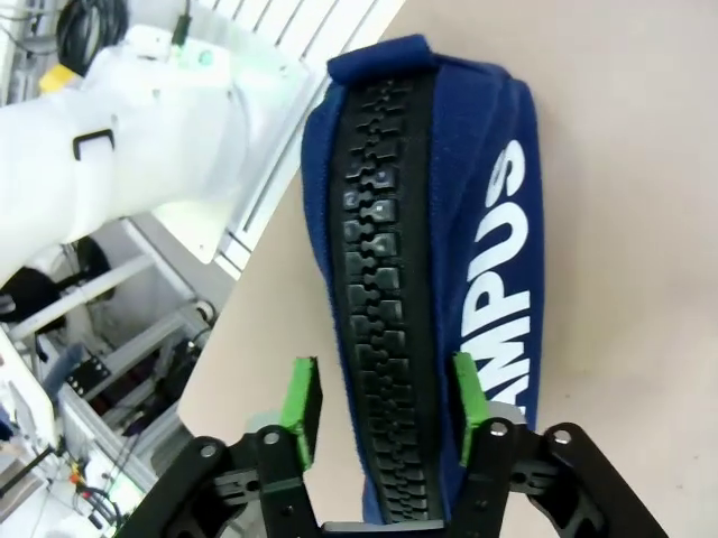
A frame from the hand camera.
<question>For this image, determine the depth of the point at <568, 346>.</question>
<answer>0.175 m</answer>
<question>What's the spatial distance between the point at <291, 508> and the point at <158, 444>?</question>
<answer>1.235 m</answer>
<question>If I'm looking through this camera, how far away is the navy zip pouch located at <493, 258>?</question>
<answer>0.140 m</answer>
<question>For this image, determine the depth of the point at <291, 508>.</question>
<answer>0.080 m</answer>
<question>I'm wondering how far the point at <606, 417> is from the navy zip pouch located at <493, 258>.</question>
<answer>0.121 m</answer>
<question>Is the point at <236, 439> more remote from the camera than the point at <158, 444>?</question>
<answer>No</answer>
